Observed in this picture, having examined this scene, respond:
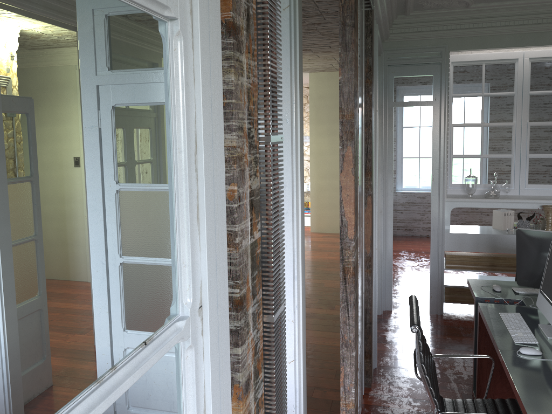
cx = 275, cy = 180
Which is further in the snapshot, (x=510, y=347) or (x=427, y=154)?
(x=427, y=154)

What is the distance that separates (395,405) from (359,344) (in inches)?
27.7

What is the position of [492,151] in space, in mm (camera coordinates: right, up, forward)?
(2259, 298, 4981)

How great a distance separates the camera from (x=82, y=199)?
0.51m

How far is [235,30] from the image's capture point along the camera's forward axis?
2.84 ft

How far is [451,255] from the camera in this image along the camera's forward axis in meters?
4.86

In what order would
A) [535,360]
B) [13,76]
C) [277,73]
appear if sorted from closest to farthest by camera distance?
[13,76], [277,73], [535,360]

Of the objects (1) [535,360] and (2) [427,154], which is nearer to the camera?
(1) [535,360]

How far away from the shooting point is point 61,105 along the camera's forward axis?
1.58ft

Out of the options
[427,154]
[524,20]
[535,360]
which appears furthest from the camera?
[427,154]

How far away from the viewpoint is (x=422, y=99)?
481 centimetres

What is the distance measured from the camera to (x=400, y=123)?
858 centimetres

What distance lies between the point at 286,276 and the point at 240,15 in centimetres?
185

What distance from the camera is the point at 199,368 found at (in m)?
0.78

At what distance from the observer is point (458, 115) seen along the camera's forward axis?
5028mm

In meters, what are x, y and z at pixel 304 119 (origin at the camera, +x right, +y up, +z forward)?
(0.66, 1.38, 10.95)

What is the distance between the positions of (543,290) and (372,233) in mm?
1151

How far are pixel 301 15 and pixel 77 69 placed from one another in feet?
7.02

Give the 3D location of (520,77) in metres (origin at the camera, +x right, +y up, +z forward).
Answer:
(2.47, 1.04, 4.82)

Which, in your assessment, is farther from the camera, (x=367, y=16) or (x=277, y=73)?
(x=367, y=16)

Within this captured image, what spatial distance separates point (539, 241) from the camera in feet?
10.4

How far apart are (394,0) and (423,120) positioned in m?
4.85

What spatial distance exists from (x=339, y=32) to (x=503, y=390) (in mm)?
2631
